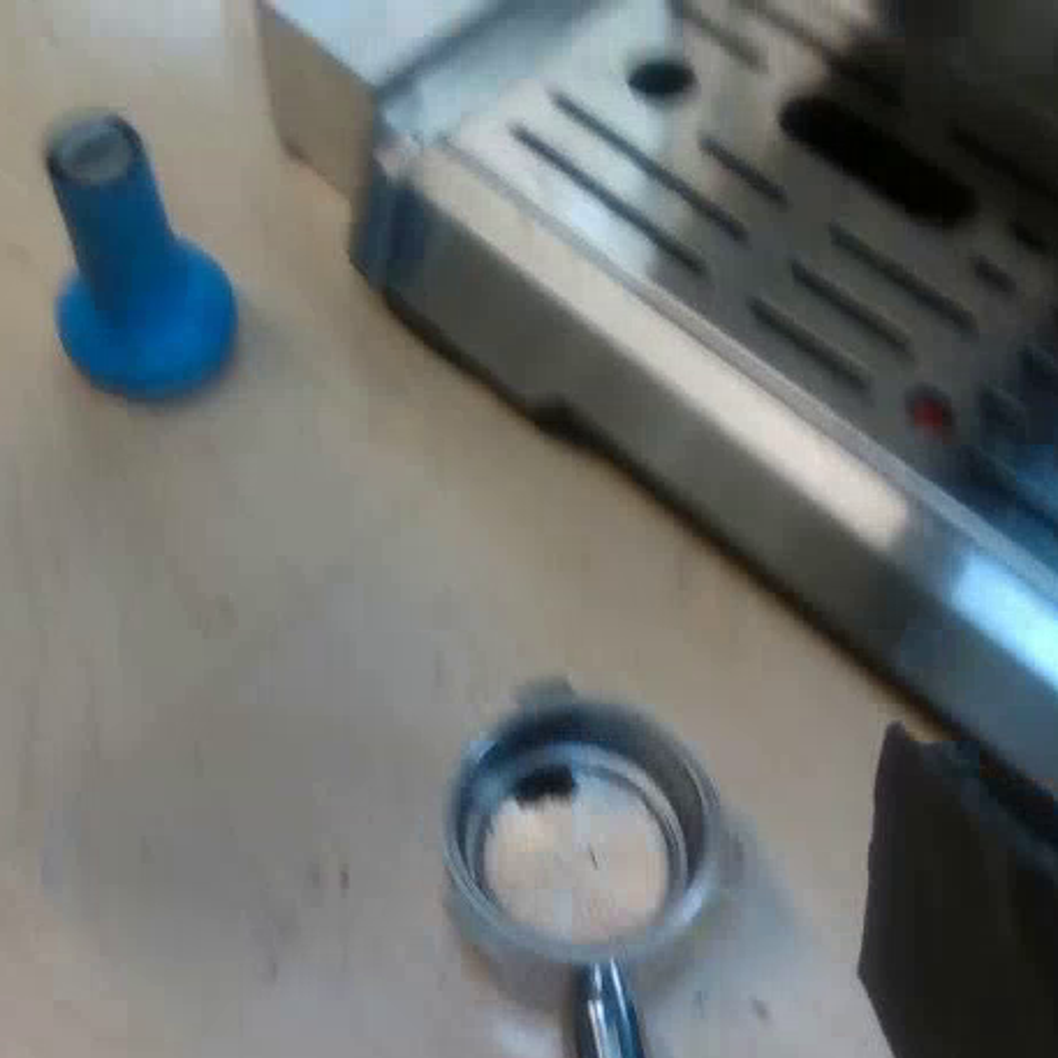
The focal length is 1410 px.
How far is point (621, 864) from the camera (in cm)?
33.5
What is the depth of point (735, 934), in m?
0.326
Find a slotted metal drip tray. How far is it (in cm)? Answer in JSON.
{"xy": [758, 302], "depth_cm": 34.2}
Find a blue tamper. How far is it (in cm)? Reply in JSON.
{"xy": [133, 241], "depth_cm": 36.5}
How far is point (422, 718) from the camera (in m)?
0.354
